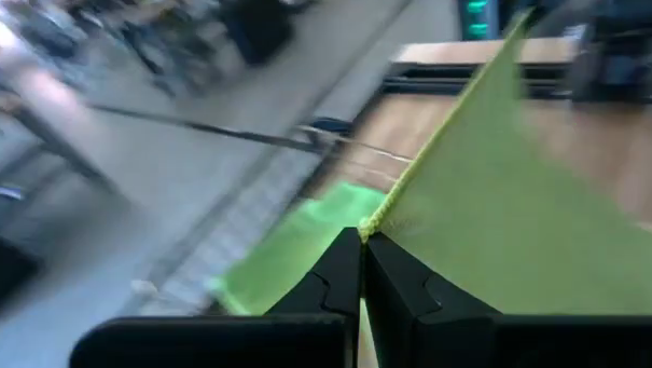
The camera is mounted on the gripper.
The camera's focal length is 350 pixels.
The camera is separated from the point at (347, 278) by 0.071 m.
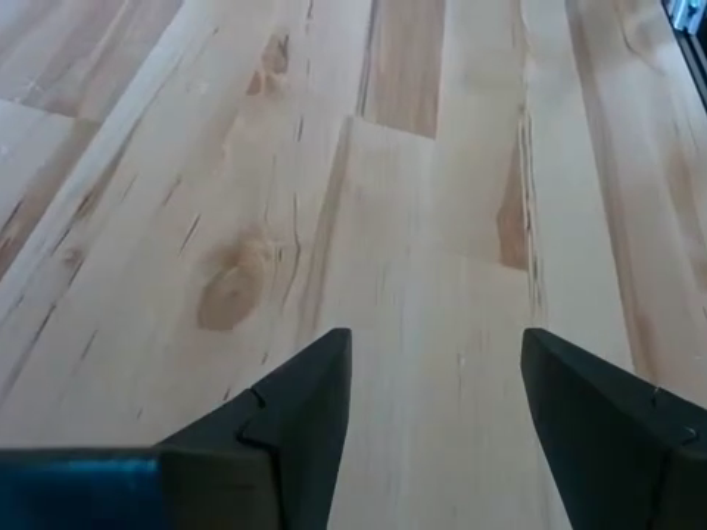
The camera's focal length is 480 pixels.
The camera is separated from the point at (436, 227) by 0.196 m.
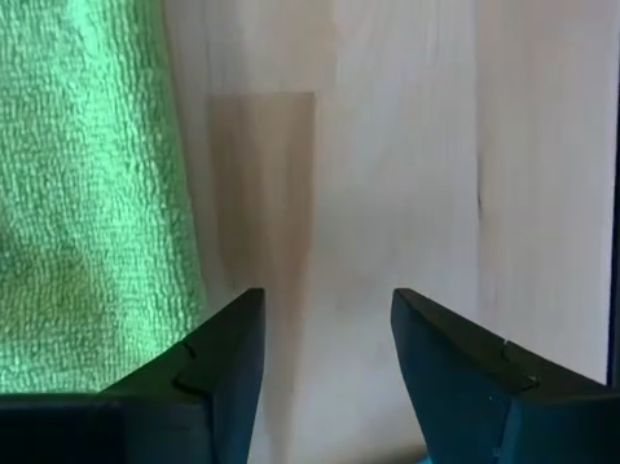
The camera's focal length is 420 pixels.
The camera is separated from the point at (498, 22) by 0.127 m.
